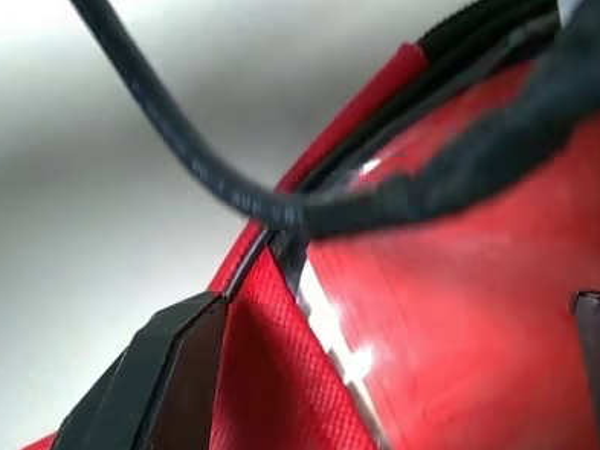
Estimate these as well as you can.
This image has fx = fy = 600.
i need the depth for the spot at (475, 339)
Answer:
The distance between the lens and the spot at (475, 339) is 4.8 inches.
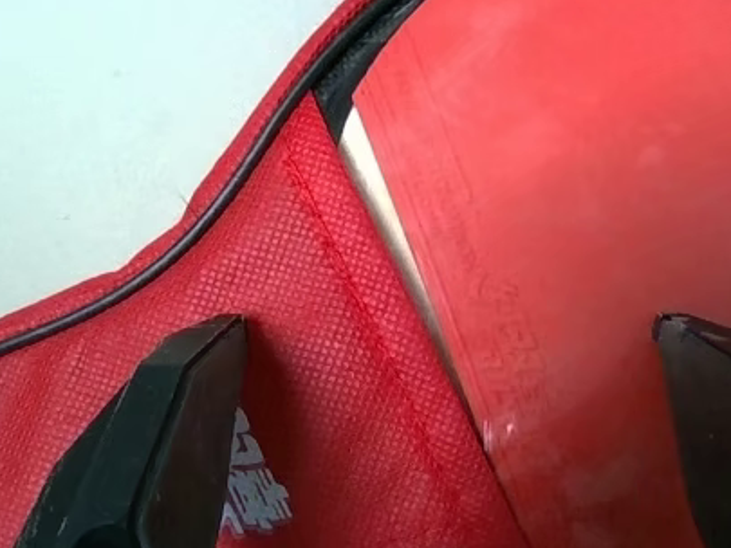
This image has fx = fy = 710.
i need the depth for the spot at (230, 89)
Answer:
The distance between the lens and the spot at (230, 89) is 5.6 inches.
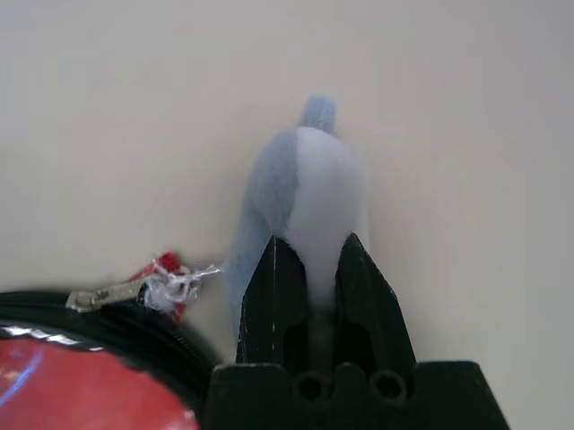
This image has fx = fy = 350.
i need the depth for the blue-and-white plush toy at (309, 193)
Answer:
The distance between the lens and the blue-and-white plush toy at (309, 193) is 4.4 inches.
